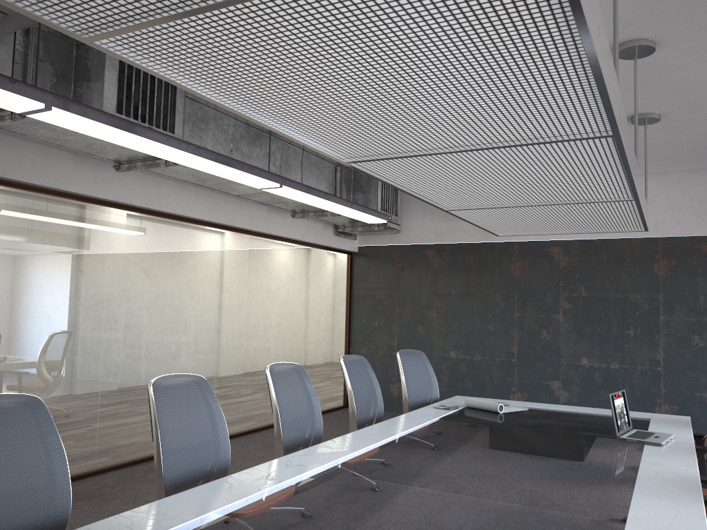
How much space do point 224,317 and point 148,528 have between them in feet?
16.3

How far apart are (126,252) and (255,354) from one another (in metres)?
2.32

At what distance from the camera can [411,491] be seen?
8.55 ft

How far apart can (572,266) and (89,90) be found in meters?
6.38

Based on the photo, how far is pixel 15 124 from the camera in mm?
4037

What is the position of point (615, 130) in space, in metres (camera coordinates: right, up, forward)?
(1.10, 0.57, 2.58)

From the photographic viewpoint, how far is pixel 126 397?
5734 millimetres

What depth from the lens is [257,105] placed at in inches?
96.1

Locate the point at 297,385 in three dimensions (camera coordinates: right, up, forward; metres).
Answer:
(-0.36, -0.77, 3.90)

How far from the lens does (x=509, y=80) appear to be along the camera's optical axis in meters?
2.11

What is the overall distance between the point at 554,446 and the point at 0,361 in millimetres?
4033

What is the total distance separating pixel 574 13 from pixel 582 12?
19 millimetres

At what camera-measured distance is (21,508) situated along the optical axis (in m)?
2.17

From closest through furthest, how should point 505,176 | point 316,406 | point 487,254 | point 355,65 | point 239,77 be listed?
1. point 355,65
2. point 239,77
3. point 505,176
4. point 316,406
5. point 487,254

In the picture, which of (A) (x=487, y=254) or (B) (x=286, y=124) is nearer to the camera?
(B) (x=286, y=124)

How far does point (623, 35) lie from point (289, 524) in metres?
3.63

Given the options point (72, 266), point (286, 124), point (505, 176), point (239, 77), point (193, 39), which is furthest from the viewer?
point (72, 266)

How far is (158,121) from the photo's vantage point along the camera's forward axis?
4280mm

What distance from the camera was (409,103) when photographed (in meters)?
2.37

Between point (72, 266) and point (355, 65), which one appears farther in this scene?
point (72, 266)

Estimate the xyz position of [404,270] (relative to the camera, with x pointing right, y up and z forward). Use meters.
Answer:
(0.77, -0.08, 9.31)

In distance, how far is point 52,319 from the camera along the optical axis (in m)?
5.07
